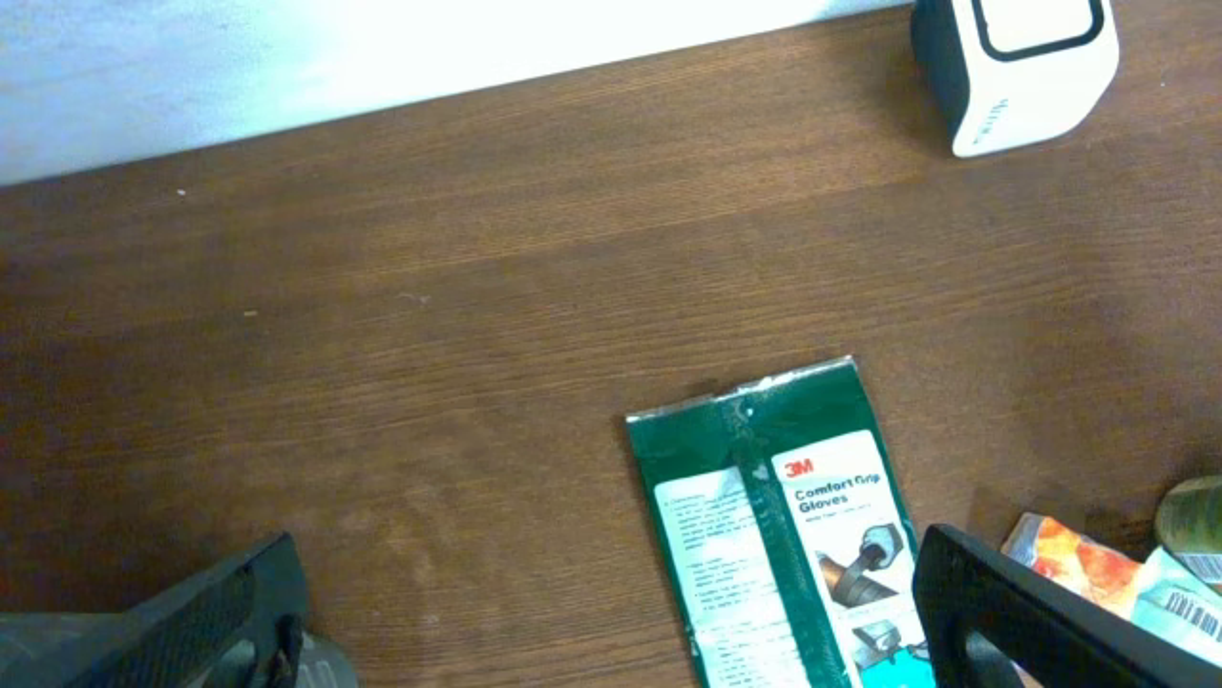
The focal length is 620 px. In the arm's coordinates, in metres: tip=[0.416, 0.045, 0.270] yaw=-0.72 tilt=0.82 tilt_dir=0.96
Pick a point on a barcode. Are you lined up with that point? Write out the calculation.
Barcode: at (1180, 604)
Spot straight below the gripper: (662, 572)
Error right in the image ≈ 0.256 m
Error up in the image ≈ -0.014 m
Image right, in the arm's axes = (cos(yaw), sin(yaw)) = (cos(-0.72), sin(-0.72)) = (0.752, -0.659)
Image up, in the arm's axes = (-sin(yaw), cos(yaw)) = (0.659, 0.752)
Move = error right * image right + error up * image up = 0.256 * (0.752, -0.659) + (-0.014) * (0.659, 0.752) = (0.183, -0.179) m
New position = tip + move = (0.416, 0.045) + (0.183, -0.179) = (0.599, -0.134) m
Length of the move = sqrt(0.183^2 + (-0.179)^2) = 0.256 m
Lined up (within 0.02 m)? 0.256 >= 0.02, so no
